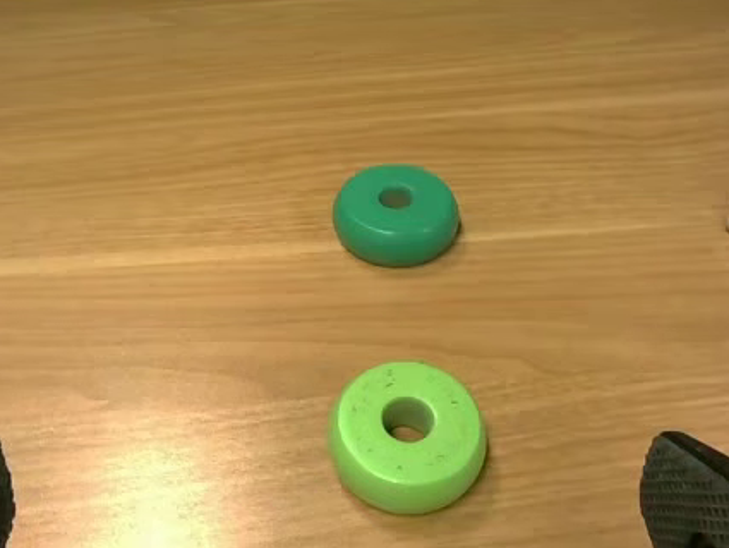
Prompt: Camera-to-spot at (x=103, y=318) range? Answer in inches.
Response: Looks like 11.0 inches.

Prompt: Judging by depth only, is the spot at (x=57, y=547) nearer to the viewer than the spot at (x=707, y=354)? (Y/N)
Response: Y

Prompt: Tell me which of the spot at (x=657, y=471) and the spot at (x=227, y=356) sits nearer to the lens.
Response: The closer one is the spot at (x=657, y=471).

Prompt: is the spot at (x=311, y=538) closer than 5.1 inches to the camera
(Y/N)
Response: N

Prompt: Please report the distance between the lens and the spot at (x=213, y=420). Answer in inches.
Response: Looks like 9.7 inches.

Prompt: What's the 3D distance the spot at (x=707, y=354) to the spot at (x=657, y=471)? Answer in inches.
Response: That's roughly 8.4 inches.

